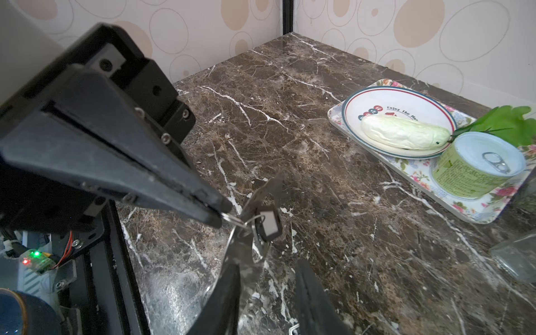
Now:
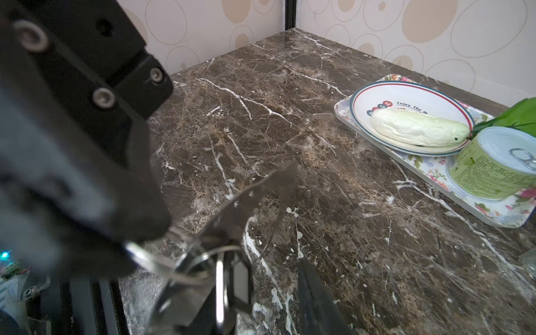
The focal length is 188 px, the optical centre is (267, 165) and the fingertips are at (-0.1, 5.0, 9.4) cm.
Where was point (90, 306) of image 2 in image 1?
[112, 296]
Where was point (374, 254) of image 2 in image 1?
[360, 249]
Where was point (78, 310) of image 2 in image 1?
[102, 299]
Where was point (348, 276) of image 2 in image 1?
[336, 268]
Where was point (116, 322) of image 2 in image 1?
[135, 310]
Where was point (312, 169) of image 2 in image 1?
[306, 172]
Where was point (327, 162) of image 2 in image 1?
[320, 165]
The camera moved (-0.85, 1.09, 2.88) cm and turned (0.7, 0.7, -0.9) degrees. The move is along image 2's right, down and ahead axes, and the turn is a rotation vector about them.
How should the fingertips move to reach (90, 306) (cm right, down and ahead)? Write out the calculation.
In image 1: (112, 296)
Lens distortion: small
Without the rotation = (112, 296) rotated by (-0.7, -0.7, 0.9) degrees = (105, 298)
Disparity in x = 105 − 90 = 15 px
Pixels from centre = 105 − 267 = -162 px
Depth = (focal length × move right − pixels from centre × move ahead) ÷ disparity = (188 × (-0.85) − (-162) × 2.88) ÷ 15 = (-159.8 − (-466.56)) ÷ 15 = 306.76 ÷ 15 = 20.5 cm
Right of the camera ≈ -19.5 cm
Down from the camera ≈ 14.4 cm
From the fingertips = (right, down, depth) − fingertips = (-19.5, 14.4, 20.5) − (-0.1, 5.0, 9.4) = (-19.4, 9.4, 11.1) cm
Would the fingertips close on that exact spot? no
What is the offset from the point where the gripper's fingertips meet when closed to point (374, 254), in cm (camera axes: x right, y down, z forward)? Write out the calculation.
In image 1: (360, 249)
Lens distortion: small
Without the rotation = (360, 249) rotated by (-0.7, -0.7, 0.9) degrees = (356, 253)
Disparity in x = 356 − 374 = -18 px
Pixels from centre = 356 − 267 = 89 px
Depth = (focal length × move right − pixels from centre × move ahead) ÷ disparity = (188 × (-0.85) − 89 × 2.88) ÷ (-18) = (-159.8 − 256.32) ÷ (-18) = -416.12 ÷ (-18) = 23.1 cm
Right of the camera ≈ 13.1 cm
Down from the camera ≈ 10.3 cm
From the fingertips = (right, down, depth) − fingertips = (13.1, 10.3, 23.1) − (-0.1, 5.0, 9.4) = (13.2, 5.3, 13.7) cm
Would the fingertips close on that exact spot? no
